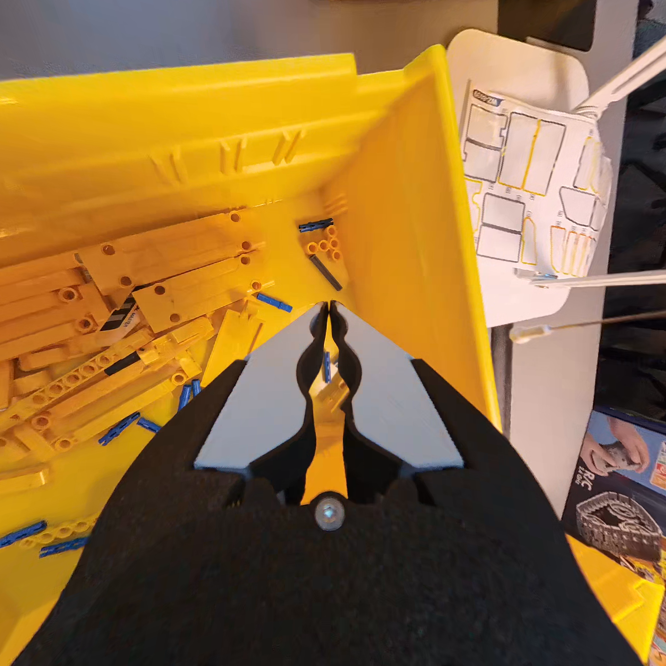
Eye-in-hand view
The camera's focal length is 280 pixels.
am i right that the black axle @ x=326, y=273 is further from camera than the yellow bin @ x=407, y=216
yes
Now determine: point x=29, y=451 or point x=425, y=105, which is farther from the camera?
point x=29, y=451
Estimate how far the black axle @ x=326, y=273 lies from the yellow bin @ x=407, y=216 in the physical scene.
approx. 7.2 cm
